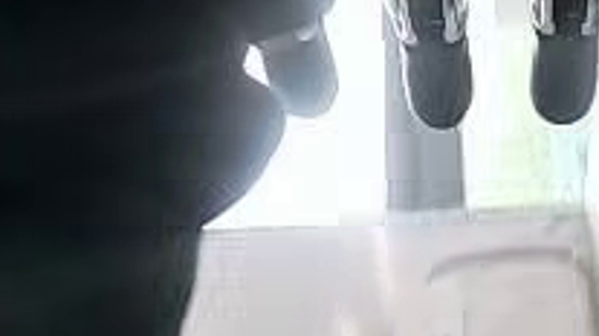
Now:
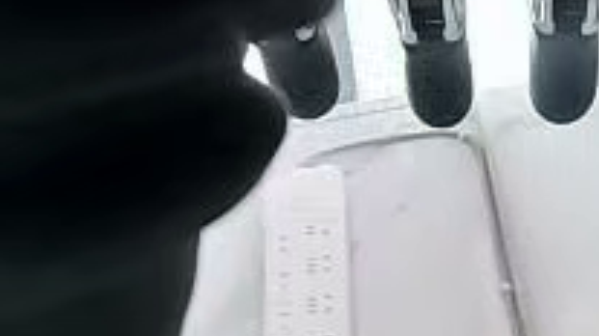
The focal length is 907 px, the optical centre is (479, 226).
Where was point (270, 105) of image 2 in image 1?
on the gripper
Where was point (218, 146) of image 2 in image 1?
on the gripper
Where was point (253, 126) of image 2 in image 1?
on the gripper
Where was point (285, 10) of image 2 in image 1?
on the gripper
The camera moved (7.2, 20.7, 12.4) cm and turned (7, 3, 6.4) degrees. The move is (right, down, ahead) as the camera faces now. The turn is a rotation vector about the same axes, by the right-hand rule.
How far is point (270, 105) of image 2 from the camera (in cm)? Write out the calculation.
In image 1: it moves with the camera, so can't triangulate
Estimated depth ~ 6.7 cm
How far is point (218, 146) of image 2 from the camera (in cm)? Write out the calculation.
In image 1: it moves with the camera, so can't triangulate
Estimated depth ~ 6.0 cm
